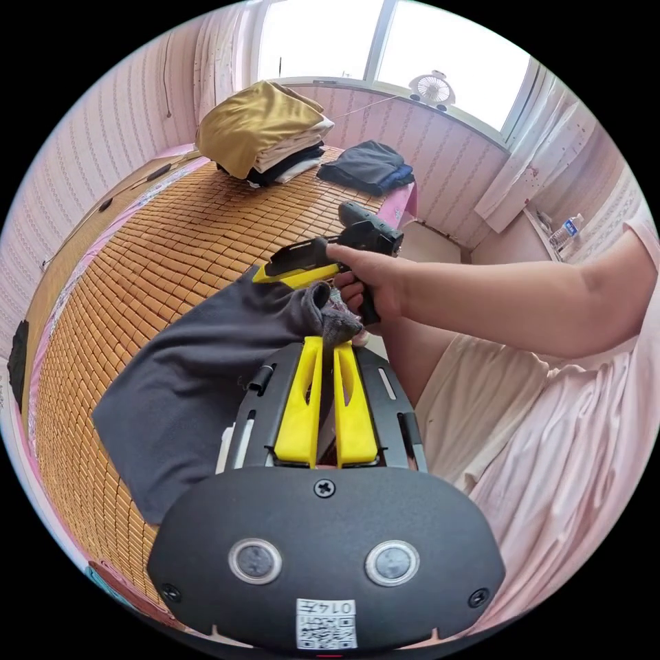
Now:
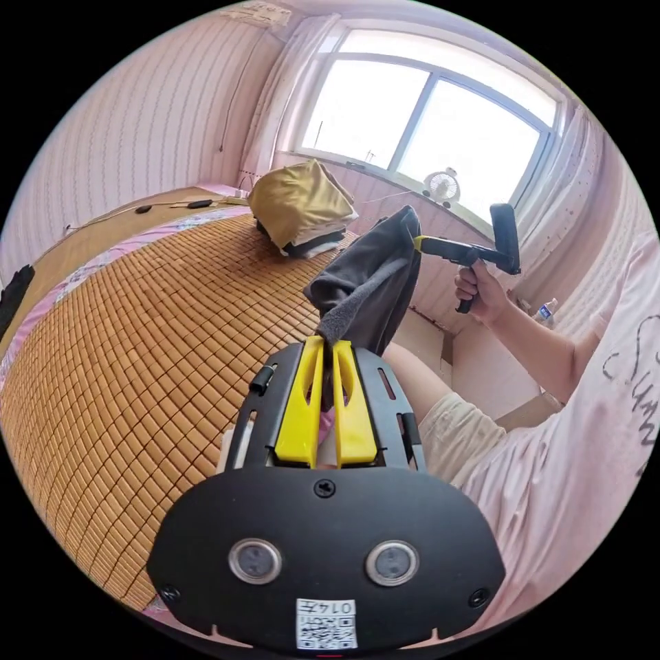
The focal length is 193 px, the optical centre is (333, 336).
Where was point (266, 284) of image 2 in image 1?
[236, 223]
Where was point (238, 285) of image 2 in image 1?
[205, 235]
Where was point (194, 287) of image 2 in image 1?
[161, 255]
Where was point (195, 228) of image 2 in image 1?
[157, 197]
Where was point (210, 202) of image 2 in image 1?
[170, 166]
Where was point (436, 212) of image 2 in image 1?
[431, 115]
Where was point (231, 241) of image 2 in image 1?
[194, 194]
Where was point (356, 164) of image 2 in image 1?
[325, 81]
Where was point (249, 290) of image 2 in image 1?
[217, 236]
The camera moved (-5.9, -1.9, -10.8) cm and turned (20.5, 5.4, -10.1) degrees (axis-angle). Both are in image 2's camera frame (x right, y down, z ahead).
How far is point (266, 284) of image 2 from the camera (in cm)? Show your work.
In image 1: (236, 223)
Lens distortion: too large to triangulate
Depth by eye ≈ 71.2 cm
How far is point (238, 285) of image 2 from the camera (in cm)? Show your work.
In image 1: (205, 235)
Lens distortion: too large to triangulate
Depth by eye ≈ 66.1 cm
